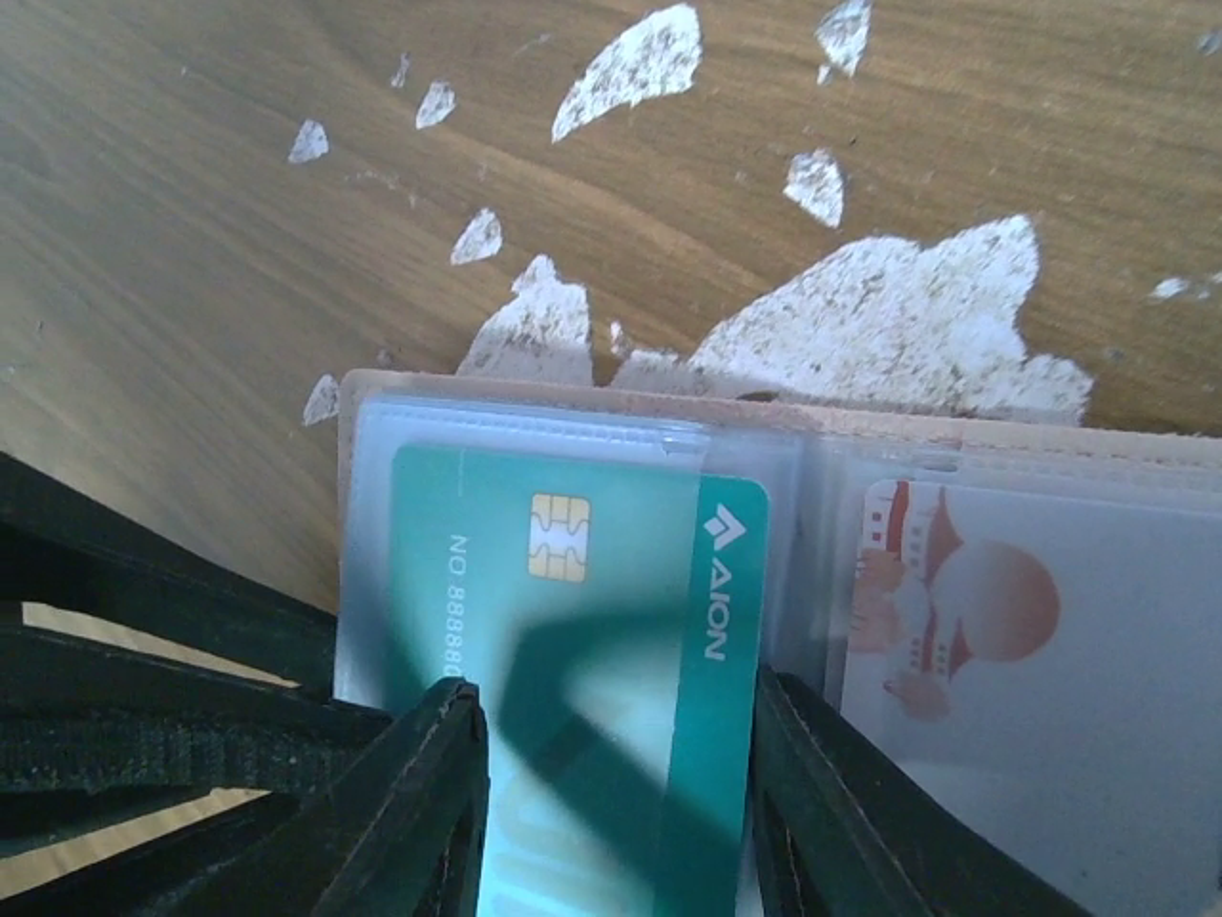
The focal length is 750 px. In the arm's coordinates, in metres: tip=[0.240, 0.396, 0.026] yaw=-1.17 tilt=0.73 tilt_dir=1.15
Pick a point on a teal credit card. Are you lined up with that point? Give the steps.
Teal credit card: pixel (592, 591)
Where the gripper would land, going straight down: (617, 718)
Error right in the picture ≈ -0.002 m
Error up in the picture ≈ 0.016 m
Picture right, in the arm's axes = (cos(yaw), sin(yaw)) = (cos(-1.17), sin(-1.17)) = (0.390, -0.921)
Picture up, in the arm's axes = (-sin(yaw), cos(yaw)) = (0.921, 0.390)
Move = error right × picture right + error up × picture up = -0.002 × (0.390, -0.921) + 0.016 × (0.921, 0.390) = (0.014, 0.008) m
Goal = tip + move = (0.240, 0.396) + (0.014, 0.008) = (0.254, 0.404) m
Length of the move = √(0.014² + 0.008²) = 0.016 m
Lined up (within 0.02 m)? 0.016 < 0.02, so yes
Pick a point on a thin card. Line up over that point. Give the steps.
Thin card: pixel (1033, 669)
Where the gripper would land, going straight down: (617, 718)
Error right in the picture ≈ 0.047 m
Error up in the picture ≈ 0.009 m
Picture right, in the arm's axes = (cos(yaw), sin(yaw)) = (cos(-1.17), sin(-1.17)) = (0.390, -0.921)
Picture up, in the arm's axes = (-sin(yaw), cos(yaw)) = (0.921, 0.390)
Move = error right × picture right + error up × picture up = 0.047 × (0.390, -0.921) + 0.009 × (0.921, 0.390) = (0.027, -0.040) m
Goal = tip + move = (0.240, 0.396) + (0.027, -0.040) = (0.267, 0.356) m
Length of the move = √(0.027² + (-0.040)²) = 0.048 m
Lined up to begin with (within 0.02 m)? 0.048 ≥ 0.02, so no
